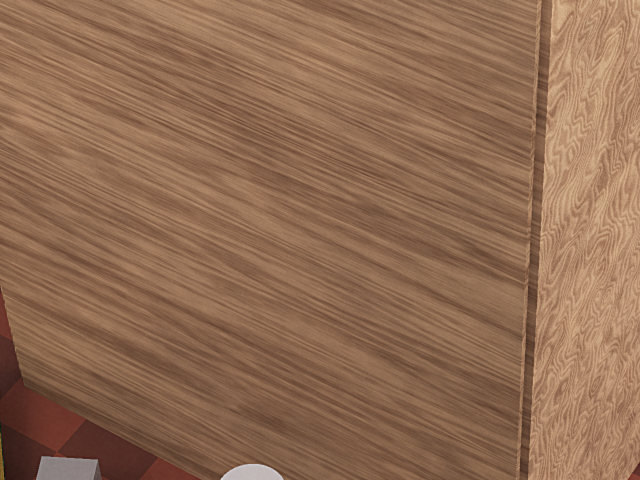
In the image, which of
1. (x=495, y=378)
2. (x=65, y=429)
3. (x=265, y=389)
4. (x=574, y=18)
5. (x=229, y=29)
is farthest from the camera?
(x=65, y=429)

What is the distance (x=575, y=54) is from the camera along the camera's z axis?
2.928ft

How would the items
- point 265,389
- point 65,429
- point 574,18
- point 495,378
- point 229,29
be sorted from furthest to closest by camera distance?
point 65,429 → point 265,389 → point 495,378 → point 229,29 → point 574,18

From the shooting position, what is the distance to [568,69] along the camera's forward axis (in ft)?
2.928

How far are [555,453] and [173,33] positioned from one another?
0.304 metres

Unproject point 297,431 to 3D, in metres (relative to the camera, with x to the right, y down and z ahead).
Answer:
(-0.012, 0.106, 1.176)

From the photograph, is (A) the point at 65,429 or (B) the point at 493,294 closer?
(B) the point at 493,294

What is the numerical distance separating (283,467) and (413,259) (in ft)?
0.807

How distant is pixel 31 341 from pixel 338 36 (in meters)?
0.428

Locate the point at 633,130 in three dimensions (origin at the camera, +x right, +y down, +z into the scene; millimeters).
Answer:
(148, -52, 1004)

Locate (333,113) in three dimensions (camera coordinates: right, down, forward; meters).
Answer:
(0.006, -0.058, 0.968)

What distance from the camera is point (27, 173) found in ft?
3.801

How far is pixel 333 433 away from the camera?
1.155 m

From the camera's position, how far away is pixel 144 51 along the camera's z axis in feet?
3.348

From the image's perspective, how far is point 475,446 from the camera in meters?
1.083

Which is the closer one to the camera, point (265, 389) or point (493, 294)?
point (493, 294)

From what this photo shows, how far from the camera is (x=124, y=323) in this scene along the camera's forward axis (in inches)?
47.51

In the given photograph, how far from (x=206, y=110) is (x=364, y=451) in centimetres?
23.1

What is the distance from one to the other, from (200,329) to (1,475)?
181mm

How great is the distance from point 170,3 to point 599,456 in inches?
15.03

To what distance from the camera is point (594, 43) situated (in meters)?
0.908

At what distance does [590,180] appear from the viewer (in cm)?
97.7
